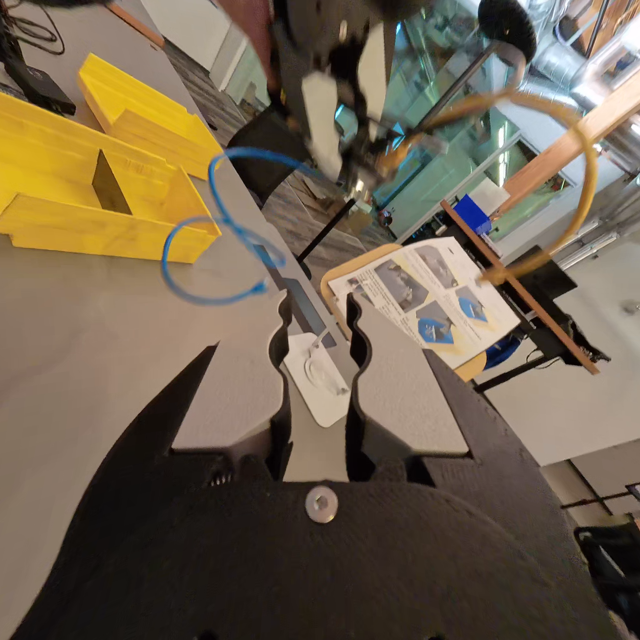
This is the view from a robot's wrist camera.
The distance from the camera to point x=66, y=113 comes out to 0.609 metres.
The distance from the camera to point x=492, y=35 comes out to 1.475 metres.
The distance from the camera to point x=369, y=209 comes out to 4.255 metres.
The distance from the camera to point x=15, y=81 comes out to 0.559 metres.
The distance from the camera to point x=81, y=123 comes out to 0.632 metres.
The distance from the camera to point x=153, y=332 comes out to 0.435 metres.
The depth of point x=229, y=411 is 0.071 metres.
